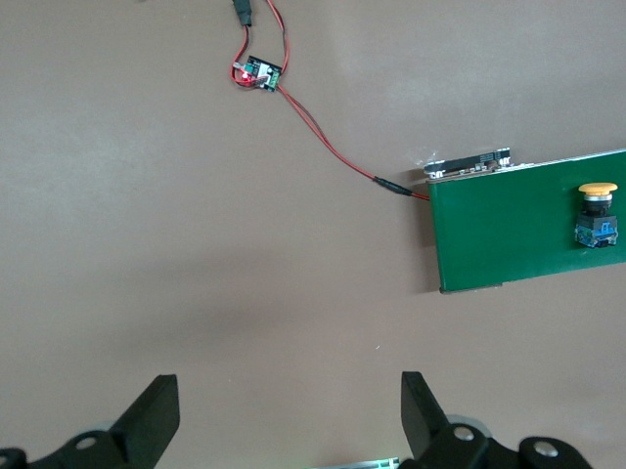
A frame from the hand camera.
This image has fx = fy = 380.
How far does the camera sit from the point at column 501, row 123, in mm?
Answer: 537 mm
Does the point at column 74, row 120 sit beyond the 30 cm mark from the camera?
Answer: Yes
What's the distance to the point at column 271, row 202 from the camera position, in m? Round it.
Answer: 0.57 m
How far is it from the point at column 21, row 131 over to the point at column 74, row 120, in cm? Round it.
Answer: 8 cm
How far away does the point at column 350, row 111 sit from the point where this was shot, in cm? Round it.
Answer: 54 cm
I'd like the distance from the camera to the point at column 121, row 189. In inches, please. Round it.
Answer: 22 in
